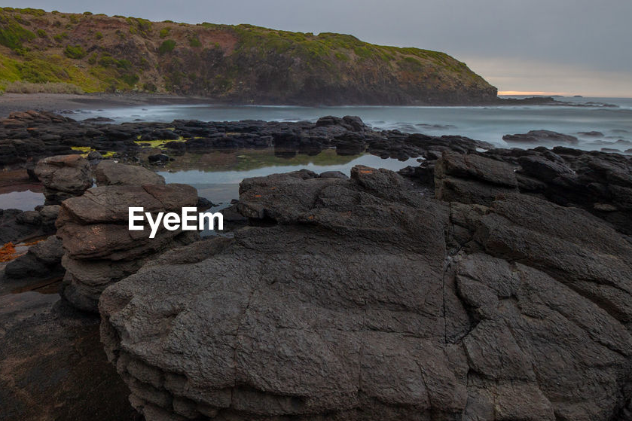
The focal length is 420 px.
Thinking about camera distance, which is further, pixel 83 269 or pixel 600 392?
pixel 83 269

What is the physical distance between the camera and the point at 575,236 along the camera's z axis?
6.50 meters

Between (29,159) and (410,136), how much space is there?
97.8 ft

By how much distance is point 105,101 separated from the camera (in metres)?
60.7

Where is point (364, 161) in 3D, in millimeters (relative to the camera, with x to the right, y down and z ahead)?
(3096, -3341, 29805)

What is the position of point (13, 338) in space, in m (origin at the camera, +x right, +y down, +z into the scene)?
(-5.42, 2.30, 6.72)

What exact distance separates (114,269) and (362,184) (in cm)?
515

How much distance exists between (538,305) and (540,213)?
2053mm

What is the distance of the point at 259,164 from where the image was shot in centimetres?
2656

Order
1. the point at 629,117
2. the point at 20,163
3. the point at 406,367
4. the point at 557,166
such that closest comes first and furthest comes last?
the point at 406,367 → the point at 557,166 → the point at 20,163 → the point at 629,117

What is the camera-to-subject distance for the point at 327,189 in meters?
6.93

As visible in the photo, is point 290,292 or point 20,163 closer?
point 290,292

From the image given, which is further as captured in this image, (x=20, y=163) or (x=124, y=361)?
(x=20, y=163)

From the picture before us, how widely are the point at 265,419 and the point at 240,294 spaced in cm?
136

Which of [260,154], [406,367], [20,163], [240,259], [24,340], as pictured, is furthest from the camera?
[260,154]

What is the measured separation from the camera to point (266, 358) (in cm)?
406

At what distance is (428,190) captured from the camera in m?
20.1

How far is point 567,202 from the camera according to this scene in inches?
637

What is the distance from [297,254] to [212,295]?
4.34ft

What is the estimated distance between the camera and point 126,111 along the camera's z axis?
189 feet

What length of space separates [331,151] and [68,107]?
38.8 m

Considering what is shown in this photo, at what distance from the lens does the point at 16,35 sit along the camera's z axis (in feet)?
228

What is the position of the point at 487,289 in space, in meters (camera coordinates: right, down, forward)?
(1.97, 0.94, 5.32)
